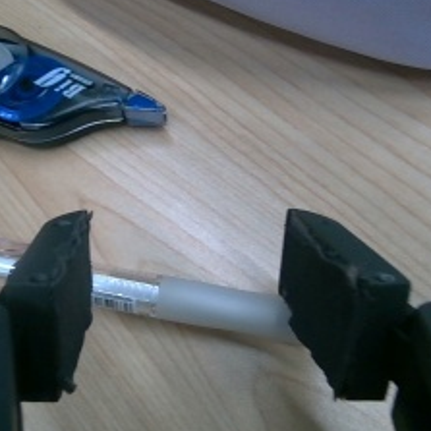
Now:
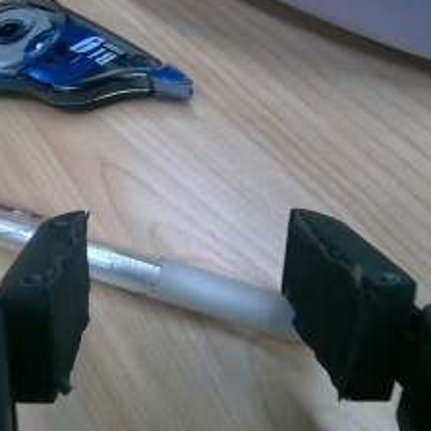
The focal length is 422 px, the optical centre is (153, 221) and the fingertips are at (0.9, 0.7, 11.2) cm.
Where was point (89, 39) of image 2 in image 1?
[54, 71]
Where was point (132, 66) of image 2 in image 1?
[101, 97]
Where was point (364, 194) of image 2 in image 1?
[353, 210]
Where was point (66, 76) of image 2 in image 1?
[34, 112]
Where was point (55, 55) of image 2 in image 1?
[20, 91]
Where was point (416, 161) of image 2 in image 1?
[401, 170]
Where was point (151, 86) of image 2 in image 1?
[123, 114]
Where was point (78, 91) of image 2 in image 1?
[48, 128]
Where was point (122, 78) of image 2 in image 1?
[93, 109]
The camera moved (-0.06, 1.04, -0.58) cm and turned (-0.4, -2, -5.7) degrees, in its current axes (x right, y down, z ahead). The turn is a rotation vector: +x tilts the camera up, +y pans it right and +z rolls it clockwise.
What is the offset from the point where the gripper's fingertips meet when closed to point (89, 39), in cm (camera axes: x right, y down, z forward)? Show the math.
Same point in image 1: (54, 71)
Lens distortion: small
With the camera's turn undone = (54, 71) rotated by (0.4, 2, 5.7) degrees = (85, 60)
Parallax in y = 60 - 39 = 21 px
Pixels from centre = 60 - 221 = -161 px
Depth = (focal length × move down - pixels from centre × move ahead) / parallax = (422 × 1.04 - (-161) × (-0.58)) / 21 = (438.88 - 93.38) / 21 = 345.5 / 21 = 16.5 cm
Right of the camera = (x - centre x) × depth / focal length = (89 - 153) × 16.5 / 422 = -2.5 cm
Down from the camera = (y - centre y) × depth / focal length = (39 - 221) × 16.5 / 422 = -7.1 cm
From the fingertips = (right, down, depth) - fingertips = (-2.5, -7.1, 16.5) - (0.9, 0.7, 11.2) = (-3.4, -7.8, 5.3) cm
If I closed now, would that point be between the fingertips? no
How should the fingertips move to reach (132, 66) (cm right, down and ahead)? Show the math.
Same point in image 1: (101, 97)
Lens distortion: small
With the camera's turn undone = (101, 97) rotated by (0.4, 2, 5.7) degrees = (128, 90)
Parallax in y = 90 - 66 = 24 px
Pixels from centre = 90 - 221 = -131 px
Depth = (focal length × move down - pixels from centre × move ahead) / parallax = (422 × 1.04 - (-131) × (-0.58)) / 24 = (438.88 - 75.98) / 24 = 362.9 / 24 = 15.1 cm
Right of the camera = (x - centre x) × depth / focal length = (132 - 153) × 15.1 / 422 = -0.8 cm
Down from the camera = (y - centre y) × depth / focal length = (66 - 221) × 15.1 / 422 = -5.5 cm
From the fingertips = (right, down, depth) - fingertips = (-0.8, -5.5, 15.1) - (0.9, 0.7, 11.2) = (-1.7, -6.2, 3.9) cm
If I closed now, would that point be between the fingertips? no
